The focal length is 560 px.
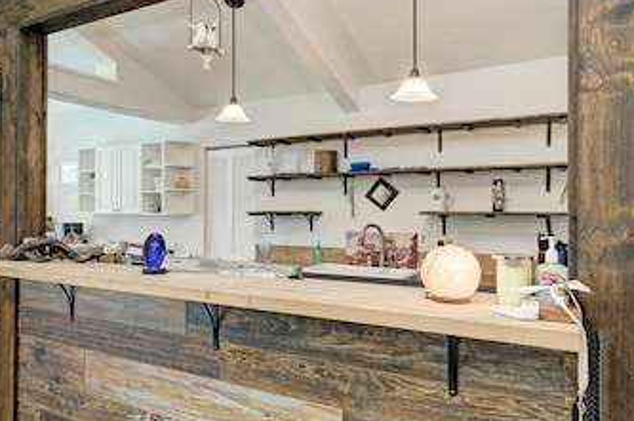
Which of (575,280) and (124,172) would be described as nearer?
(575,280)

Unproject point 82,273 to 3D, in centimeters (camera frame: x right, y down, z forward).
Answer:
(-96, 26, 216)

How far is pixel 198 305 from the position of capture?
7.05ft

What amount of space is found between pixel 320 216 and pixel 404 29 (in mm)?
1830

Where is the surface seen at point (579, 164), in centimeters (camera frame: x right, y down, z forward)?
(65, -12, 154)

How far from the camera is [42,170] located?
2.71 metres

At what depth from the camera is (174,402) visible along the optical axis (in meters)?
2.20

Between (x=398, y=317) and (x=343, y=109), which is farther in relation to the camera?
(x=343, y=109)

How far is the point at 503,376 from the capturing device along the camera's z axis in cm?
165

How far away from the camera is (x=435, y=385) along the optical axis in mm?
1739

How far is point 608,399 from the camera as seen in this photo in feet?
4.99

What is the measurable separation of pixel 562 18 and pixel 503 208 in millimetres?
1392

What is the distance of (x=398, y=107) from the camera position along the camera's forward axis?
4.90 m

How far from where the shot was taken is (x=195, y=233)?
5.96 metres

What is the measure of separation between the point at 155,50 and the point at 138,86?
1.43ft

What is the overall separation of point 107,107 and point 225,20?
4.54 feet

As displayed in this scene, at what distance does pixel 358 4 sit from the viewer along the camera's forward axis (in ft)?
13.0

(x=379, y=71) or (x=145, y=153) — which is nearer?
(x=379, y=71)

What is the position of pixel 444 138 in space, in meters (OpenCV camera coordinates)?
(1.00, -0.60, 4.78)

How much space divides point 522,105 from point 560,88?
0.88 ft

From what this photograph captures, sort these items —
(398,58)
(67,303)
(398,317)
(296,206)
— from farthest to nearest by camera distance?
(296,206) → (398,58) → (67,303) → (398,317)

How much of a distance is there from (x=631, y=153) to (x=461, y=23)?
287cm

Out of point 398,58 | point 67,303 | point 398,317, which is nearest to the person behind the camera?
point 398,317
